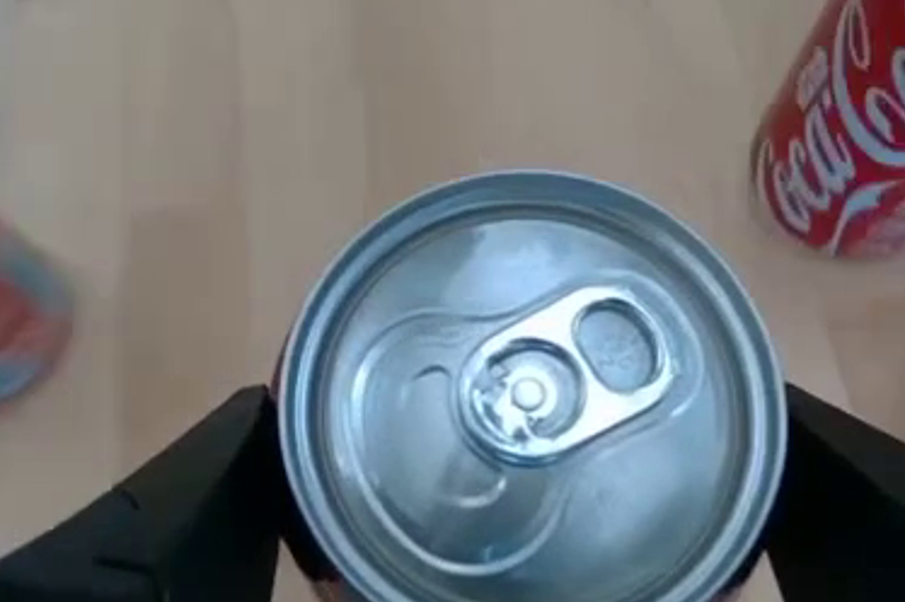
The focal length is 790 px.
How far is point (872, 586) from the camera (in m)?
0.08
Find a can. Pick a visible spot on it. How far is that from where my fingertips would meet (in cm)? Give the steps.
Where the fingertips would meet: at (518, 443), depth ≈ 10.9 cm
Can: at (528, 388), depth ≈ 8.6 cm
Ahead = object depth - fingertip depth = 8.6 - 10.9 = -2.3 cm
Right of the fingertips ≈ -0.1 cm
Down from the fingertips ≈ -1.0 cm
Total distance = √(ahead² + right² + down²) = √((-2.3)² + (-0.1)² + (-1.0)²) = 2.5 cm
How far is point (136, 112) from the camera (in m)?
0.31
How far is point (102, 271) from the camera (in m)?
0.28
